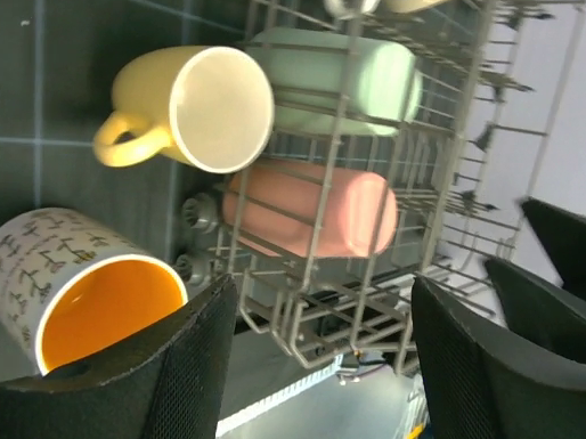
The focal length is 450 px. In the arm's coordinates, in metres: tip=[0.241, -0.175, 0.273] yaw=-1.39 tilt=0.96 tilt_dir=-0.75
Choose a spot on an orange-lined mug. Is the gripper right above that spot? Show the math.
Orange-lined mug: at (33, 289)
Where the gripper would land: (38, 167)
Offset right in the image ≈ -0.044 m
Offset up in the image ≈ -0.044 m
Image right, in the arm's axes = (cos(yaw), sin(yaw)) = (cos(-1.39), sin(-1.39)) = (0.180, -0.984)
Image up, in the arm's axes = (-sin(yaw), cos(yaw)) = (0.984, 0.180)
Move = offset right × image right + offset up × image up = -0.044 × (0.180, -0.984) + (-0.044) × (0.984, 0.180) = (-0.051, 0.035) m
New position = tip + move = (0.241, -0.175) + (-0.051, 0.035) = (0.190, -0.140) m
Distance to move = √((-0.051)² + 0.035²) = 0.062 m
Lined up (within 0.02 m)? 0.062 ≥ 0.02, so no
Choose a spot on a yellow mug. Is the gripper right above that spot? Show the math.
Yellow mug: at (193, 104)
Where the gripper would land: (38, 167)
Offset right in the image ≈ 0.102 m
Offset up in the image ≈ 0.036 m
Image right, in the arm's axes = (cos(yaw), sin(yaw)) = (cos(-1.39), sin(-1.39)) = (0.180, -0.984)
Image up, in the arm's axes = (-sin(yaw), cos(yaw)) = (0.984, 0.180)
Move = offset right × image right + offset up × image up = 0.102 × (0.180, -0.984) + 0.036 × (0.984, 0.180) = (0.054, -0.094) m
New position = tip + move = (0.241, -0.175) + (0.054, -0.094) = (0.295, -0.269) m
Distance to move = √(0.054² + (-0.094)²) = 0.108 m
Lined up (within 0.02 m)? 0.108 ≥ 0.02, so no
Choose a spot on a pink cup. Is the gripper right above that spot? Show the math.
Pink cup: at (356, 193)
Where the gripper would land: (38, 167)
Offset right in the image ≈ 0.134 m
Offset up in the image ≈ -0.016 m
Image right, in the arm's axes = (cos(yaw), sin(yaw)) = (cos(-1.39), sin(-1.39)) = (0.180, -0.984)
Image up, in the arm's axes = (-sin(yaw), cos(yaw)) = (0.984, 0.180)
Move = offset right × image right + offset up × image up = 0.134 × (0.180, -0.984) + (-0.016) × (0.984, 0.180) = (0.008, -0.135) m
New position = tip + move = (0.241, -0.175) + (0.008, -0.135) = (0.249, -0.310) m
Distance to move = √(0.008² + (-0.135)²) = 0.135 m
Lined up (within 0.02 m)? 0.135 ≥ 0.02, so no
